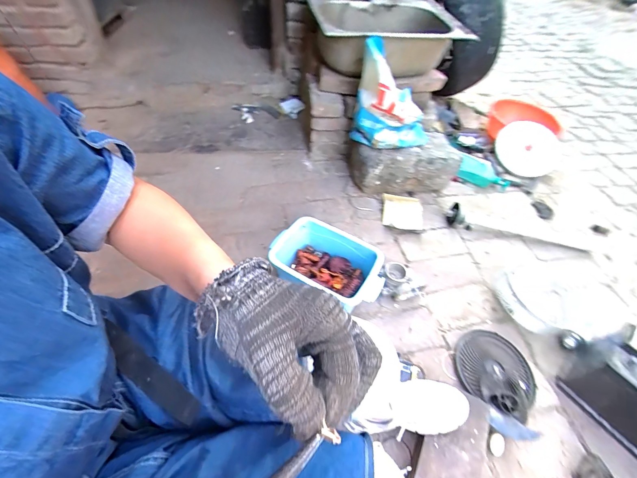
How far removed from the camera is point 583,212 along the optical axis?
1.140 meters

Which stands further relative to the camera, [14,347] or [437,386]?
[437,386]

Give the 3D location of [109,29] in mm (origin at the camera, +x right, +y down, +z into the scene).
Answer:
(-1279, -1279, 1791)

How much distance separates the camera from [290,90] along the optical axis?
143.9cm

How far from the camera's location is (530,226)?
3.579 ft

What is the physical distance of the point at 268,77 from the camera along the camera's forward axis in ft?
4.779

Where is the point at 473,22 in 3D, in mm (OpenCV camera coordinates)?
(554, -775, 1048)

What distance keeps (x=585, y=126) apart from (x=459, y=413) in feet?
5.391

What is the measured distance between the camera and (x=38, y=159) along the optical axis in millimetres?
215

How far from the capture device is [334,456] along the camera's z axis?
0.864ft

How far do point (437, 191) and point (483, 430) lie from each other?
2.674 feet

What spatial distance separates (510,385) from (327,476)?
68.1 cm

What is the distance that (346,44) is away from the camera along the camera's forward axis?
3.149 ft

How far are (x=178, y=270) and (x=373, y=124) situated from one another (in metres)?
0.892

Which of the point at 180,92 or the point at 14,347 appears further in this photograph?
the point at 180,92

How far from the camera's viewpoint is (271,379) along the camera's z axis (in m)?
0.163

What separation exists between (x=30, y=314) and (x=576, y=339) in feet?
3.539

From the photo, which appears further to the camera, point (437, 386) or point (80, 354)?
point (437, 386)

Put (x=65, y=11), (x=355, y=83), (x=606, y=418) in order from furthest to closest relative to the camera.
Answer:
(x=65, y=11)
(x=355, y=83)
(x=606, y=418)

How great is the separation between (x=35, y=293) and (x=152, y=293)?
23.7 centimetres

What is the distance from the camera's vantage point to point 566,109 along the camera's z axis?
4.869 feet

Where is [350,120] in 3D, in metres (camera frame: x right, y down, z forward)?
(0.122, -0.446, 1.108)

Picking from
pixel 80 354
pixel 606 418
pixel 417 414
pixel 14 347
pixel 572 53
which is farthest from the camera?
pixel 572 53
